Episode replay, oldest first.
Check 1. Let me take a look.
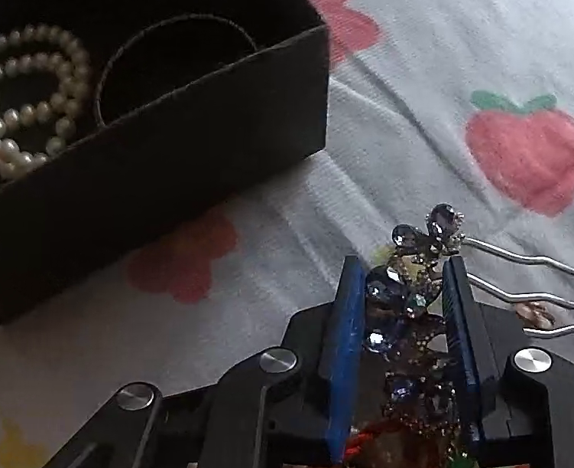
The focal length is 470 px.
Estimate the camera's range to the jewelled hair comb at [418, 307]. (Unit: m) 0.126 m
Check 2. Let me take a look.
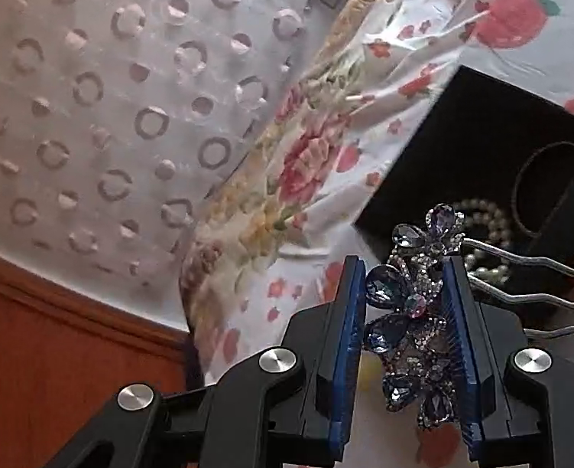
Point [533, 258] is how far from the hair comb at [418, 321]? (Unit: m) 0.097 m
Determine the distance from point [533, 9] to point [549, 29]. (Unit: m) 0.031 m
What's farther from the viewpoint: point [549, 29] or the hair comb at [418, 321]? point [549, 29]
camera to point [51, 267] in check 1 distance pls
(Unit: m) 0.122 m
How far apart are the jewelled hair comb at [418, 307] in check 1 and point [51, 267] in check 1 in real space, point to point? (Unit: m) 0.104 m
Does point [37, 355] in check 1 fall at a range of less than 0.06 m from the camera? nope
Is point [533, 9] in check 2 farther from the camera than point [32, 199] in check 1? yep
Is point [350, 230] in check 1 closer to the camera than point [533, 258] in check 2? yep
